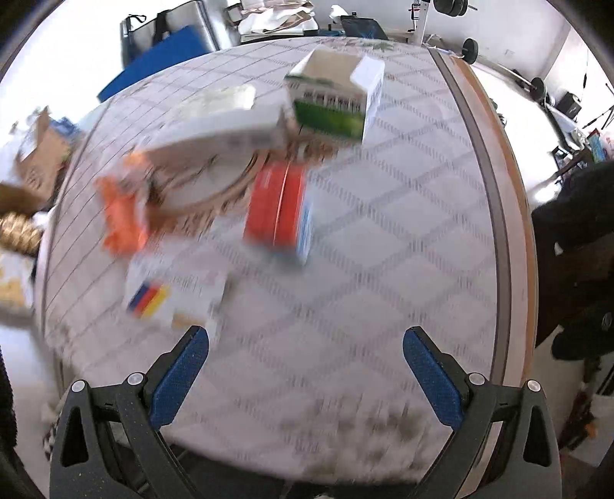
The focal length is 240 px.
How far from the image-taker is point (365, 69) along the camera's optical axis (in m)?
0.178

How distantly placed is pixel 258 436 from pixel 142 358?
0.559ft

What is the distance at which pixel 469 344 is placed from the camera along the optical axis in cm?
18.9

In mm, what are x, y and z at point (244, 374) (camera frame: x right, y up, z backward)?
(-59, -115, -215)

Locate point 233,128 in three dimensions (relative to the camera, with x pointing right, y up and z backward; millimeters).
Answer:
(-79, 149, -231)

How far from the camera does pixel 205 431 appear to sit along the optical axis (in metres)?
0.205

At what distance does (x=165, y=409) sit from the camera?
0.061 meters

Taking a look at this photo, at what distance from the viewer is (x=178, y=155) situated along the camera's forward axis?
0.828ft

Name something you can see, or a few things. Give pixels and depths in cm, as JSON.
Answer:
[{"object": "striped box", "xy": [168, 295], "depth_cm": 24.1}]

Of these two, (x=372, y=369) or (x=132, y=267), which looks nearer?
(x=372, y=369)

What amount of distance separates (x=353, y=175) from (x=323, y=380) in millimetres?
213

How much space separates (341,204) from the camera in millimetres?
237

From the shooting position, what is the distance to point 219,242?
0.246m

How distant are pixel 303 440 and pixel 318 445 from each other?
1.7 centimetres

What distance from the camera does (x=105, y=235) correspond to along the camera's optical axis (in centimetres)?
27.6

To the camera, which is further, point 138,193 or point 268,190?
point 138,193

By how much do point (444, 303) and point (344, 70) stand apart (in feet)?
0.838

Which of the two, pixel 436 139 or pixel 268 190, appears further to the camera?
pixel 436 139
